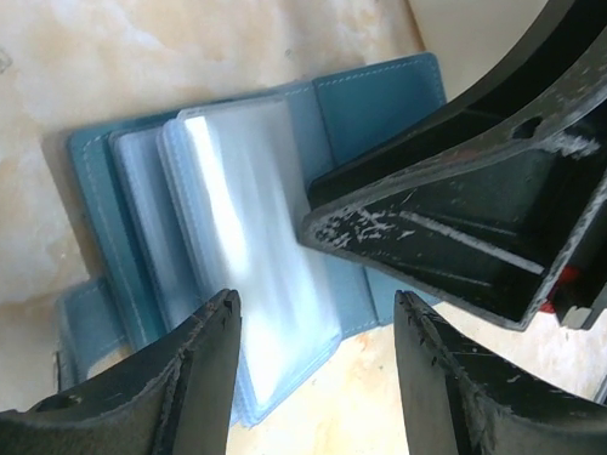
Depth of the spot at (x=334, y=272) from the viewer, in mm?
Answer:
202 millimetres.
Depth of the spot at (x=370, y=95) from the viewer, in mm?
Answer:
210 millimetres.
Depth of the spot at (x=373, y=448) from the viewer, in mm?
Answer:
236 millimetres.
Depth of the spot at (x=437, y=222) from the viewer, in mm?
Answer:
165 millimetres.
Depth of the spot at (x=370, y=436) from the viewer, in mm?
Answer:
236 millimetres.
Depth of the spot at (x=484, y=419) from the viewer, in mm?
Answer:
68 millimetres.
